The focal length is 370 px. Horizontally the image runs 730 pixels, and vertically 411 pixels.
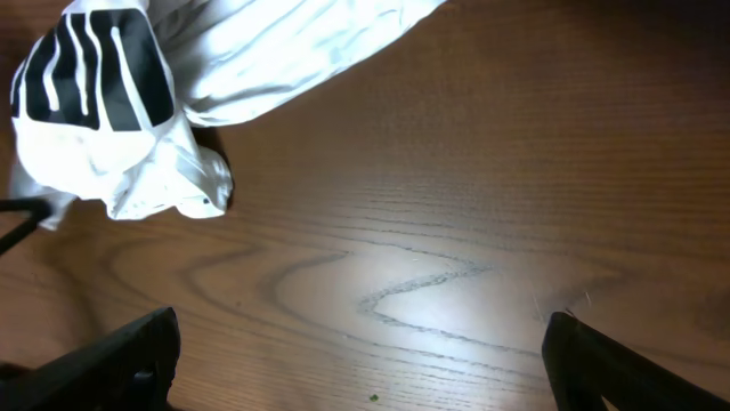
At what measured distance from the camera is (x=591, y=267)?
24.9 centimetres

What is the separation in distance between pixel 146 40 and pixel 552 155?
285 mm

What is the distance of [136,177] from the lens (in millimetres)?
318

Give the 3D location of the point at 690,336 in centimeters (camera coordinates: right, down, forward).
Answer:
(21.3, 8.6, 23.7)

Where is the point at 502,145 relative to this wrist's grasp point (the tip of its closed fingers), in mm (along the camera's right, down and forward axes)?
(97, -75, 158)

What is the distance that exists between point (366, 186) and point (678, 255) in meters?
0.210

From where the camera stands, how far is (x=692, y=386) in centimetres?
6.1

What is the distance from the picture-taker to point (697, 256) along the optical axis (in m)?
0.228

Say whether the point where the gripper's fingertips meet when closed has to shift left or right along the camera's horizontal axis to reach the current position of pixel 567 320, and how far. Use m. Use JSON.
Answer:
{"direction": "right", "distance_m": 0.049}

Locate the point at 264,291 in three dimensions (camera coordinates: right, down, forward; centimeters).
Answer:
(-9.0, 8.1, 34.1)

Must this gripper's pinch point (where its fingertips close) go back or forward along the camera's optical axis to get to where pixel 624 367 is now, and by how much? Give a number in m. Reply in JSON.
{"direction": "back", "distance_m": 0.027}

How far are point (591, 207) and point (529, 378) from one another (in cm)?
13.6

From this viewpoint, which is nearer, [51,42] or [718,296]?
[718,296]

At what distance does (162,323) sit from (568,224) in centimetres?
24.7

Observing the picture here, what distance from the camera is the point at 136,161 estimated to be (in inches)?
11.53

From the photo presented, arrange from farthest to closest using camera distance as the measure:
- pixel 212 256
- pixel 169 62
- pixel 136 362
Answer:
pixel 212 256 → pixel 169 62 → pixel 136 362

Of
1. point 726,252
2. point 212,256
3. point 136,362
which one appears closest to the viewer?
point 136,362

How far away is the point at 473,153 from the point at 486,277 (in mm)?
92

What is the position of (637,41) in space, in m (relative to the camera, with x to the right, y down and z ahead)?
(0.164, -0.097, 0.218)

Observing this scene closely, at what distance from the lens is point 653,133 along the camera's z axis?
22.4 centimetres

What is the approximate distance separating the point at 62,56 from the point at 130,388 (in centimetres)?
28.5

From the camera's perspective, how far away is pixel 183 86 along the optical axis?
0.312 metres

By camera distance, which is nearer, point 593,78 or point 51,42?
point 593,78

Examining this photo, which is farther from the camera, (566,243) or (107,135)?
(107,135)

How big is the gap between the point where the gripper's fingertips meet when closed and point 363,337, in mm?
235

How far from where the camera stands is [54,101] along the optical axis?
10.78 inches

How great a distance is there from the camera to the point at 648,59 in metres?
0.218
